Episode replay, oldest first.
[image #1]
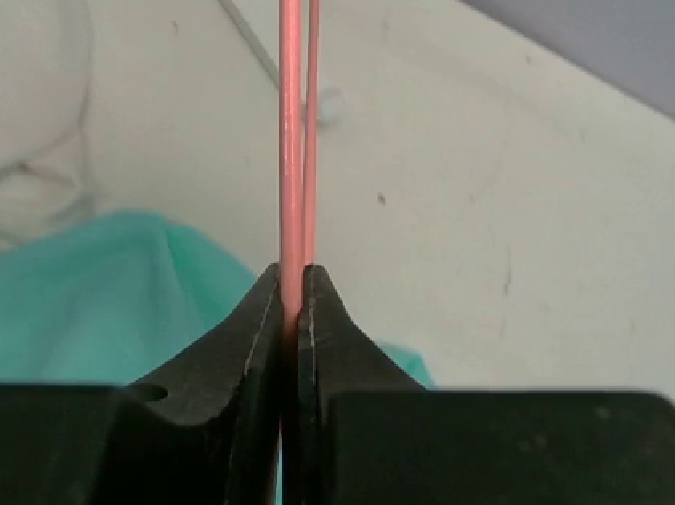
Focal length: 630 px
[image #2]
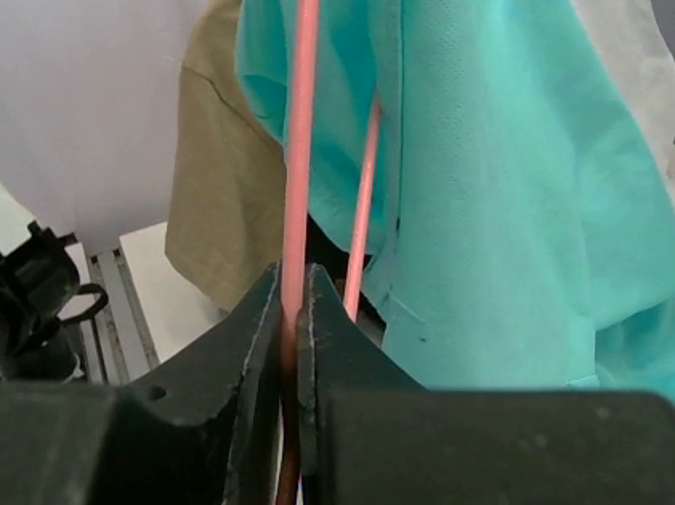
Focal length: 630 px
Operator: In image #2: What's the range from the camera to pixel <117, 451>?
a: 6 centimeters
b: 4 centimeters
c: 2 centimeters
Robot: b
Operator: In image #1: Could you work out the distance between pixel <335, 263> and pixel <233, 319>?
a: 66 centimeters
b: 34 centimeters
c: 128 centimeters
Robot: b
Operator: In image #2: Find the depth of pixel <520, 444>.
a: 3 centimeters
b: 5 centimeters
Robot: a
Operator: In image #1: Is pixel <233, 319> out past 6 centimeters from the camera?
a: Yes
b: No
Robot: a
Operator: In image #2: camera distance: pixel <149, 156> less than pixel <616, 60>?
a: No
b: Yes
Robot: a
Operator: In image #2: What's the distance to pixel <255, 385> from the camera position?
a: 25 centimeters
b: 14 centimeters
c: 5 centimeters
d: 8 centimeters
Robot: d
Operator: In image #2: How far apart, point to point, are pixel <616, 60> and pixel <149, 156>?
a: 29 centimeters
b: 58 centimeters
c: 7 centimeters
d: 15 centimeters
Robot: b
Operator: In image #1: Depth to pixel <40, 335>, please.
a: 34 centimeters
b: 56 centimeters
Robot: a
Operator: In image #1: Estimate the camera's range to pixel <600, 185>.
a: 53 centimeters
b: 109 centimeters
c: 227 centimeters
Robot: a
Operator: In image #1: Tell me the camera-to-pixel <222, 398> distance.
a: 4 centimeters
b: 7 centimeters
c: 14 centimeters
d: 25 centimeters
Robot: b
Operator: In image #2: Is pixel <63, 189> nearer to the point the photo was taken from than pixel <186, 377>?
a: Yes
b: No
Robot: b
